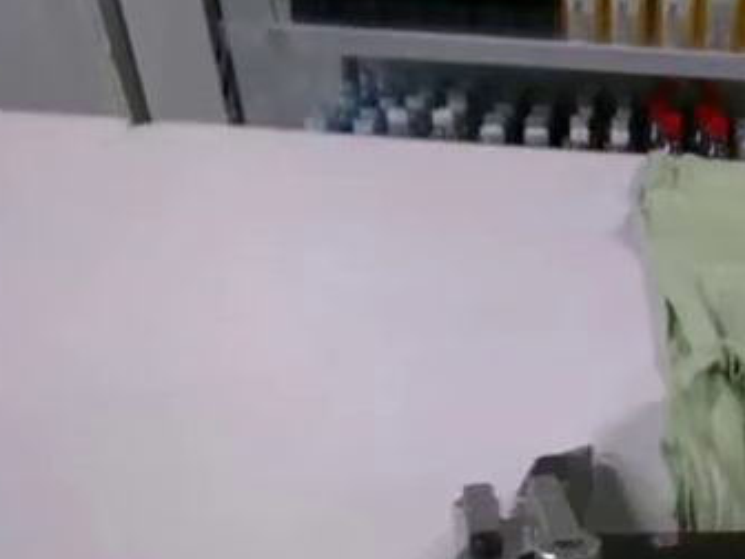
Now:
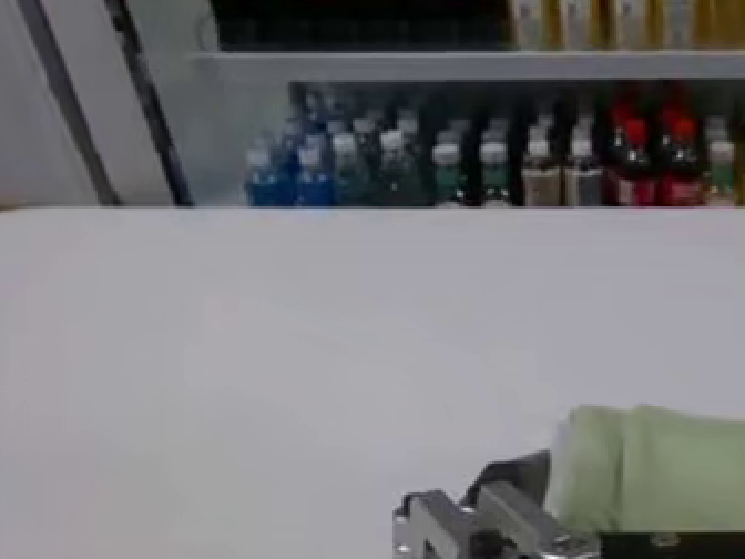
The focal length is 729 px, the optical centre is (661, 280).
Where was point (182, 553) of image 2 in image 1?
[355, 367]
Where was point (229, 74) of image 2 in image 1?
[298, 45]
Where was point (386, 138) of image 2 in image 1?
[437, 115]
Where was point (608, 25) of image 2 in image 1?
[654, 23]
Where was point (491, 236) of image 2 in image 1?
[572, 174]
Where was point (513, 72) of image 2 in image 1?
[562, 61]
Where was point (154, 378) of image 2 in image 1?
[307, 253]
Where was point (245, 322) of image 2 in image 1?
[374, 221]
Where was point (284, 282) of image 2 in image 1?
[403, 195]
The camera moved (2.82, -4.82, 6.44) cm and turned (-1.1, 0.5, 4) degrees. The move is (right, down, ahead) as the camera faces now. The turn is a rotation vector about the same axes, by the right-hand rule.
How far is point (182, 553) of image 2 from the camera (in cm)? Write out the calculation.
In image 1: (355, 367)
Lens distortion: small
Without the rotation = (355, 367) rotated by (1.1, -0.5, -4) degrees = (355, 375)
Parallax in y = 375 − 553 = -178 px
Pixels from centre = 375 − 280 = 95 px
Depth = (focal length × move down − pixels from centre × move ahead) ÷ parallax = (729 × (-4.82) − 95 × 6.44) ÷ (-178) = (-3513.78 − 611.8) ÷ (-178) = -4125.58 ÷ (-178) = 23.2 cm
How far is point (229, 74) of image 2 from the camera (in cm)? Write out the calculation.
In image 1: (298, 45)
Lens distortion: small
Without the rotation = (298, 45) rotated by (1.1, -0.5, -4) degrees = (272, 55)
Parallax in x = 272 − 229 = 43 px
Pixels from centre = 272 − 661 = -389 px
Depth = (focal length × move right − pixels from centre × move ahead) ÷ parallax = (729 × 2.82 − (-389) × 6.44) ÷ 43 = (2055.78 − (-2505.16)) ÷ 43 = 4560.94 ÷ 43 = 106.1 cm
